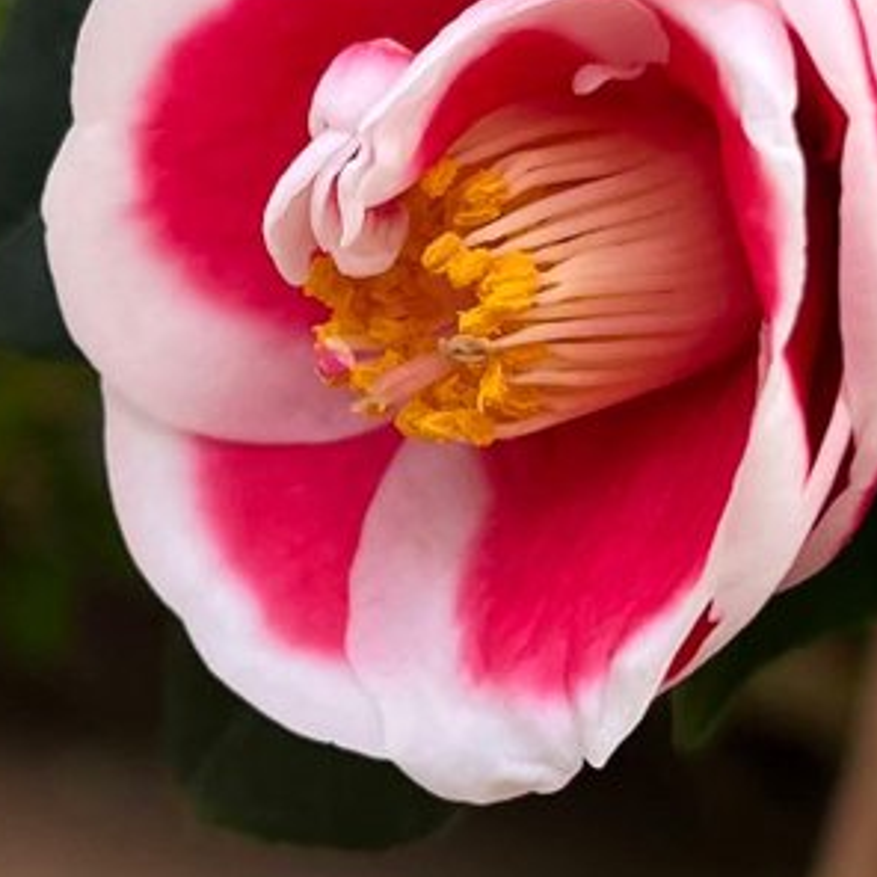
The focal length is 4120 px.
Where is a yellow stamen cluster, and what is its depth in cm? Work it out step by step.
Location: (540, 279)
Edge pixels: (321, 368), (718, 197)
Apparent size = √((718 - 321)² + (368 - 197)²) = 432 px
True size ≈ 3.1 cm
Depth = focal length · true size / apparent size = 4120 · 3.1 / 432 = 29.6 cm
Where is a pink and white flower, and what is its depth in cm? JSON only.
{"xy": [490, 262], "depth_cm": 28.5}
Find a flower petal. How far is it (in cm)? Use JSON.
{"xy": [860, 179], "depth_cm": 26.8}
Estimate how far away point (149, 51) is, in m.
0.294
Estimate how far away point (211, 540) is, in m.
0.301
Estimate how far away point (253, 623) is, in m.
0.294
